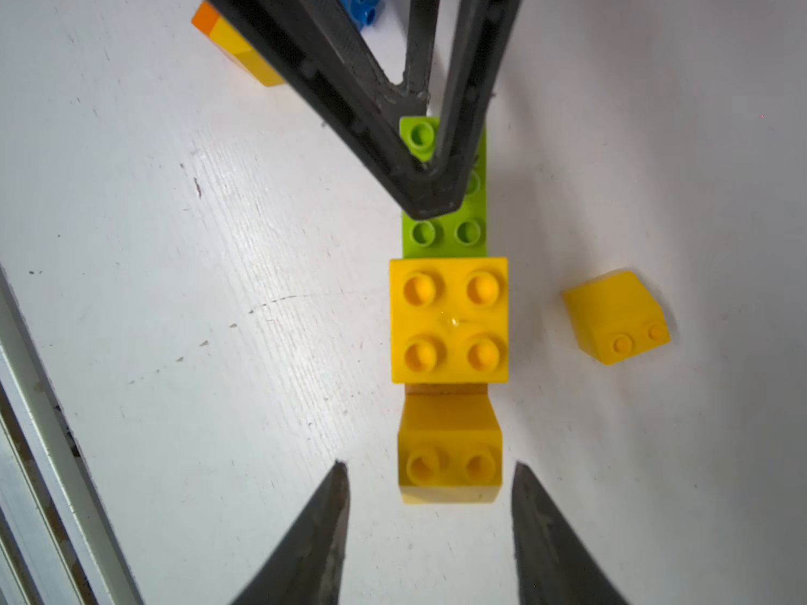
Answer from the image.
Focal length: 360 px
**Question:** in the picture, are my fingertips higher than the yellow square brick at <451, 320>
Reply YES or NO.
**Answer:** NO.

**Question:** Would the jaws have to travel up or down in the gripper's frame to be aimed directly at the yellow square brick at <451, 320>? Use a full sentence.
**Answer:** To aim directly at the yellow square brick at <451, 320>, the end effector must shift, in its own frame, up.

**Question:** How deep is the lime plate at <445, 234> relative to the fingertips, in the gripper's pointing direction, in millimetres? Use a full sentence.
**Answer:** Along the gripper's pointing direction, the lime plate at <445, 234> lies ahead of the fingertips by 42 millimetres.

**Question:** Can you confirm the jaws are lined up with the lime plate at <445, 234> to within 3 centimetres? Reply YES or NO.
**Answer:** NO.

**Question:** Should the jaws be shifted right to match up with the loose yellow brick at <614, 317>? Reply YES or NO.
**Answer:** YES.

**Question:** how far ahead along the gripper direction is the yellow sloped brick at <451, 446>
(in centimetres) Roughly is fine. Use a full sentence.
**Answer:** In the pointing direction, the distance still to close between the jaws and the yellow sloped brick at <451, 446> is 1 centimetre.

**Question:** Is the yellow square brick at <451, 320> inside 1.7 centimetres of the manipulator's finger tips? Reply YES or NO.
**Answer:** NO.

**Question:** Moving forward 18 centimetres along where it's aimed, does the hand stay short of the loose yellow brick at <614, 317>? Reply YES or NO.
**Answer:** NO.

